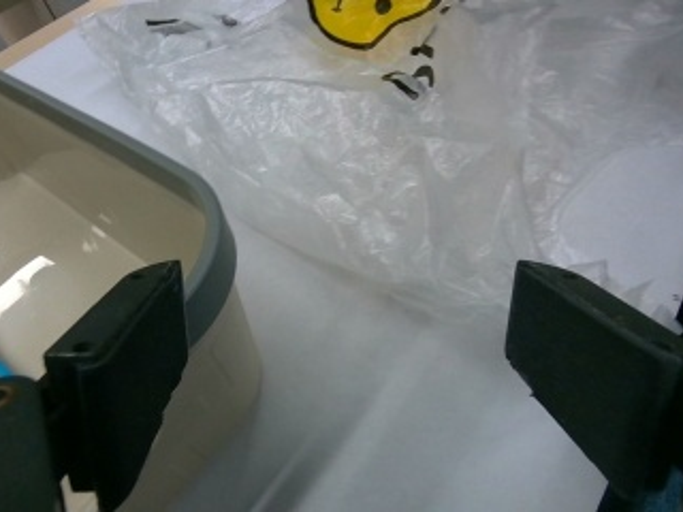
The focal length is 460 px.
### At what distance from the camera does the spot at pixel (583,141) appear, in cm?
I'd say 25 centimetres.

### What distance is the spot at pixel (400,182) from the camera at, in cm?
It's about 25 centimetres away.

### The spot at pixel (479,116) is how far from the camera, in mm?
Roughly 276 millimetres from the viewpoint.

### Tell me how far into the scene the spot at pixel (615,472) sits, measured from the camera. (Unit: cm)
Maybe 8 centimetres.

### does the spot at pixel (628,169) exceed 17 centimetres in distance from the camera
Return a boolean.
true

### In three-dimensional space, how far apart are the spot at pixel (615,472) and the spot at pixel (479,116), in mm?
About 235 millimetres apart.

